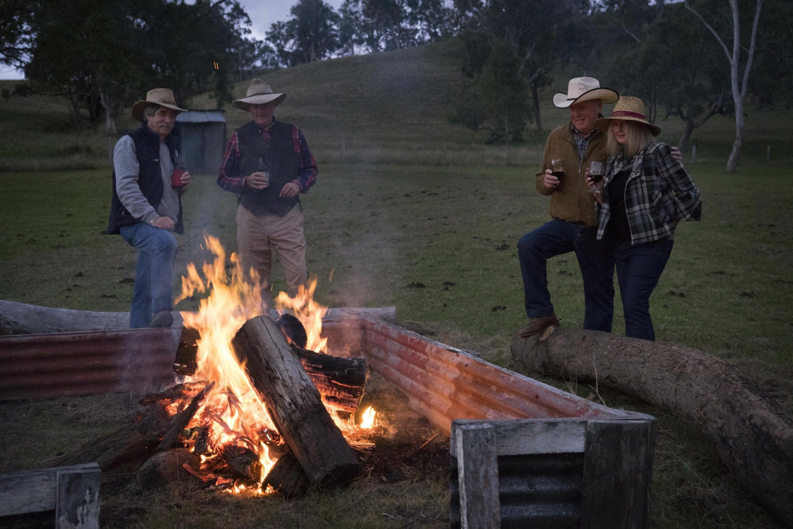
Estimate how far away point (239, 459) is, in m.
3.580
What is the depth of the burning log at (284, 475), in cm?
338.7
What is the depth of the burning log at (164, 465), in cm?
345.9
